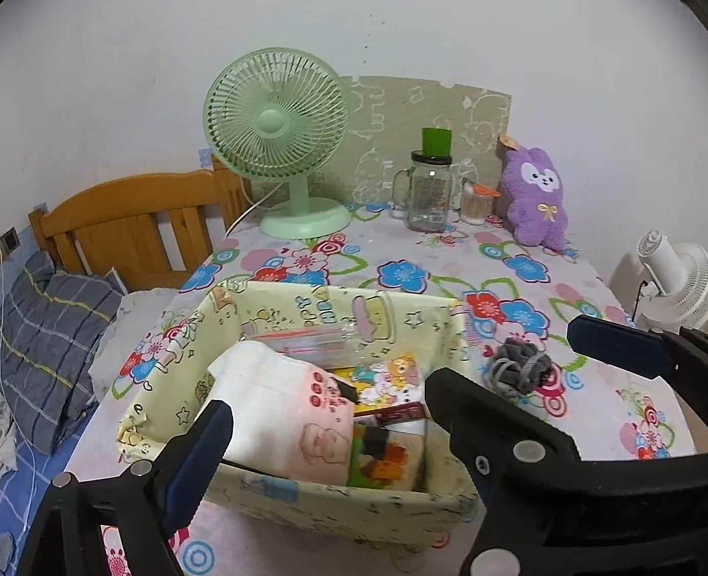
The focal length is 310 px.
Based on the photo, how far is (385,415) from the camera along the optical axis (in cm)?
21.1

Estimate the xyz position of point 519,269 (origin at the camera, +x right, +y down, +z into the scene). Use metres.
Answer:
(0.268, -0.035, 0.454)

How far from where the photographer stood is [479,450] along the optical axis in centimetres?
5.9

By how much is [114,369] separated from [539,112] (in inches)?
37.27

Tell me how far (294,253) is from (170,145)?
18.61 inches

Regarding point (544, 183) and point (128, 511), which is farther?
point (544, 183)

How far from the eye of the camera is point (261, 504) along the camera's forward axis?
5.19 inches

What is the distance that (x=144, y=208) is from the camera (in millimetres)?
671

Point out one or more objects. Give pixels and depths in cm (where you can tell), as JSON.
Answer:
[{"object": "green desk fan", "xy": [282, 133], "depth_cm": 39.0}, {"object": "tissue pack", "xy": [282, 412], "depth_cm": 17.9}, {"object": "cream fabric storage box", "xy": [287, 300], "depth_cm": 24.0}, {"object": "green cup", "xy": [436, 142], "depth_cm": 47.0}, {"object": "small cotton-swab jar", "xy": [477, 204], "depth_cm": 56.9}, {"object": "white fan", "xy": [677, 285]}]

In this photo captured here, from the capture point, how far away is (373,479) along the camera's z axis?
0.550 feet

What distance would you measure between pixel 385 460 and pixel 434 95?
0.632 meters

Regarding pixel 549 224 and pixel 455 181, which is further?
pixel 455 181

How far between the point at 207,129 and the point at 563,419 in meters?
0.586

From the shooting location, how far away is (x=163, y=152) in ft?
2.017

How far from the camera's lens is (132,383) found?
10.48 inches

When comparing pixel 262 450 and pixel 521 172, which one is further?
pixel 521 172

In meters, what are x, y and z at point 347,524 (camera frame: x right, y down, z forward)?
(-0.002, 0.127, 0.134)

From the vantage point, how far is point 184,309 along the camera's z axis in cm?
37.5
